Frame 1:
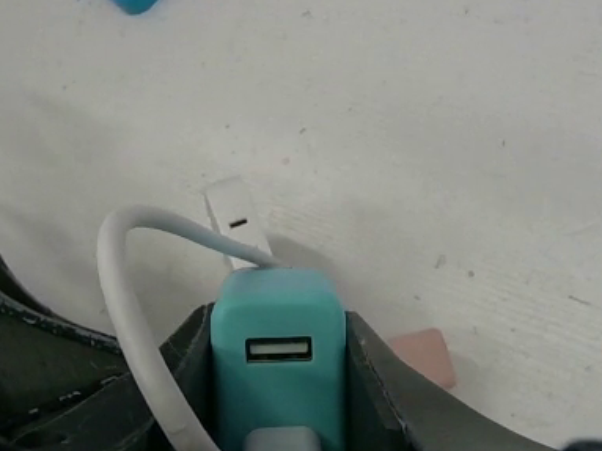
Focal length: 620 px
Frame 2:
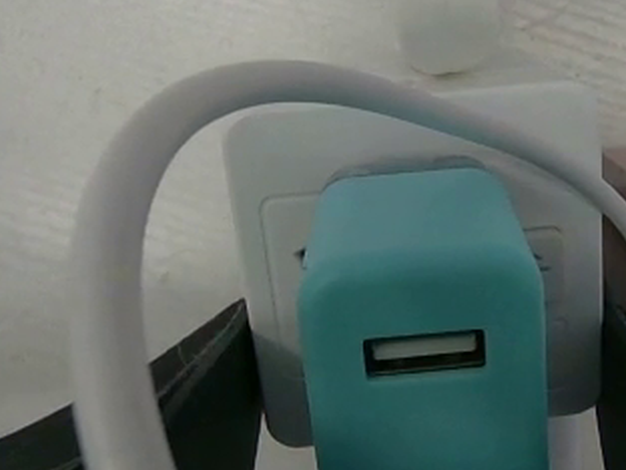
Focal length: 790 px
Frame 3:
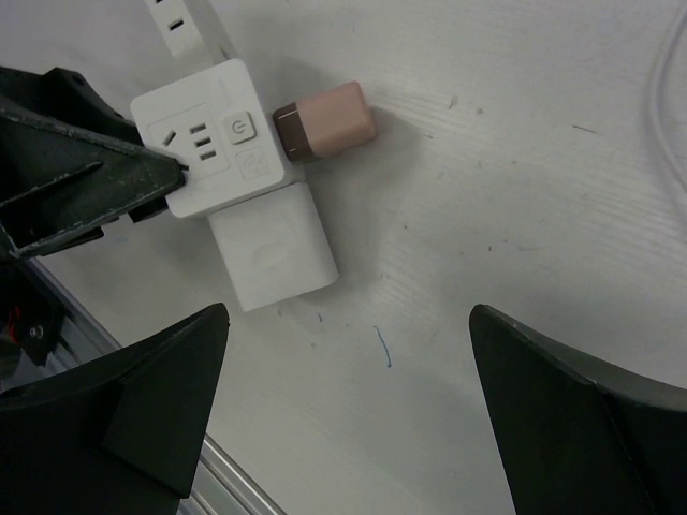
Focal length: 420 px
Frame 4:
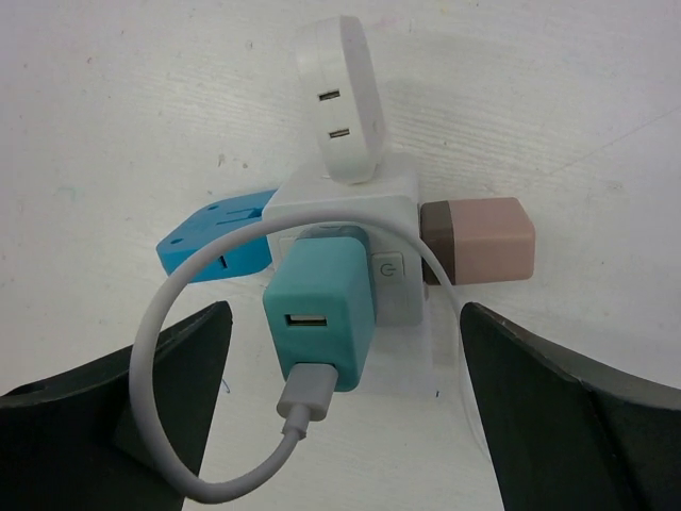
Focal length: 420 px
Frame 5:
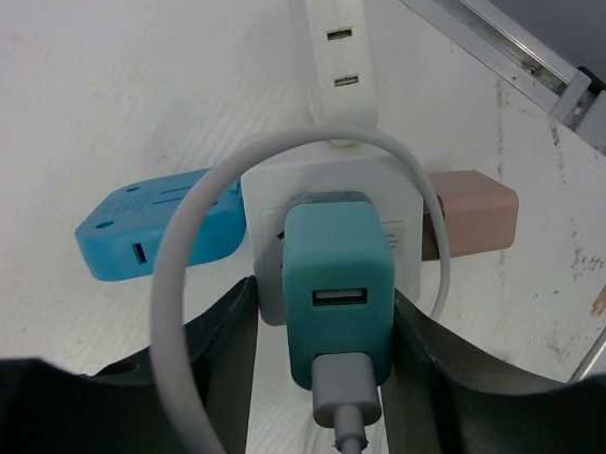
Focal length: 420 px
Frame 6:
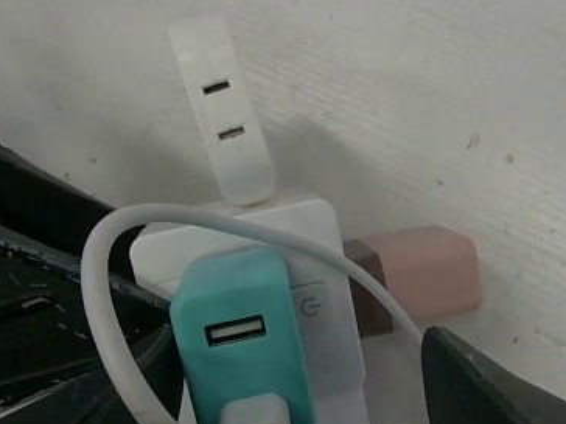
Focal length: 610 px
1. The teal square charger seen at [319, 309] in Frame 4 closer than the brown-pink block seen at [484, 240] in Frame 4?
Yes
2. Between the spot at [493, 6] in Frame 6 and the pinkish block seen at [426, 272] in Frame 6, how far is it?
4.4 inches
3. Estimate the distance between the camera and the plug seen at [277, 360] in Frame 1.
4.6 inches
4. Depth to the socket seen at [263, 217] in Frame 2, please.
4.9 inches
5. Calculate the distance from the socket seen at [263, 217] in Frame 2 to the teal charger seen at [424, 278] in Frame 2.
1.5 inches
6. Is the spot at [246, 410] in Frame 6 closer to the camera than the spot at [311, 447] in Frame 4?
Yes
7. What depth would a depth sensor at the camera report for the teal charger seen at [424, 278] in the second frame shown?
3.8 inches
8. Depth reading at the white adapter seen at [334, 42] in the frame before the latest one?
4.9 inches
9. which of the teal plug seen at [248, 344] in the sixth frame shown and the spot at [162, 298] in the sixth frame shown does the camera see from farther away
The spot at [162, 298] in the sixth frame shown
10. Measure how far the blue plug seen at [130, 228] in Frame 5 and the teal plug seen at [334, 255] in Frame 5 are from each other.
2.9 inches
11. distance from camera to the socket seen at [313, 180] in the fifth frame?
5.2 inches
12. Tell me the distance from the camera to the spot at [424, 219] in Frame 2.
4.1 inches
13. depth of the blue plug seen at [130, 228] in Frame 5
5.5 inches
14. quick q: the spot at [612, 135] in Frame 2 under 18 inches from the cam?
Yes
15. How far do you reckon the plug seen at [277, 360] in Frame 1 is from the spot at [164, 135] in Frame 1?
10.4 inches
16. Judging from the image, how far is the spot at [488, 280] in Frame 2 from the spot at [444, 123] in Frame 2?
1.2 inches
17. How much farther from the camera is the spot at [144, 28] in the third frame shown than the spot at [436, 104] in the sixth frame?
4.2 inches
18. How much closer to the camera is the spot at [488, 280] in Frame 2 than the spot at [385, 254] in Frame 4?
2.7 inches
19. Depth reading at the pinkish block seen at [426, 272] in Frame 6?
7.7 inches
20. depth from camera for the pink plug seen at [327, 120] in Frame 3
8.3 inches
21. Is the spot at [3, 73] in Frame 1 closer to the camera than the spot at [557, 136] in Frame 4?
No
